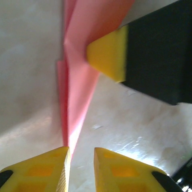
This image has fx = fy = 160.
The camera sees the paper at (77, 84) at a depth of 4.9 inches.
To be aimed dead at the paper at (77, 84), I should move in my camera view up.
